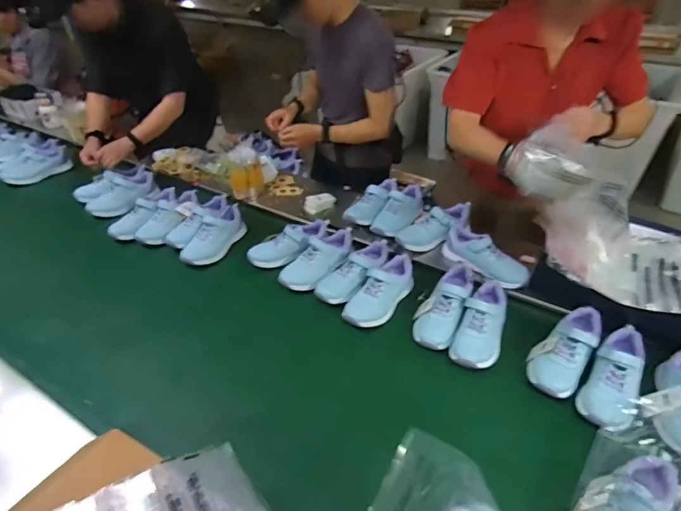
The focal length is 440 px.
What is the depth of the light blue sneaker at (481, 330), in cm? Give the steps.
Edges: (498, 283), (468, 368)
Physical span across the view: about 20.0 cm
Apparent span = sqrt((498 - 468)^2 + (368 - 283)^2) = 90 px
Distance from the camera = focal length * physical span / apparent span = 440 * 20.0 / 90 = 97.8 cm
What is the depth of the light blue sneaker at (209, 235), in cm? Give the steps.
Edges: (237, 206), (184, 263)
Physical span across the view: about 22.4 cm
Apparent span = sqrt((237 - 184)^2 + (263 - 206)^2) = 78 px
Distance from the camera = focal length * physical span / apparent span = 440 * 22.4 / 78 = 126.4 cm
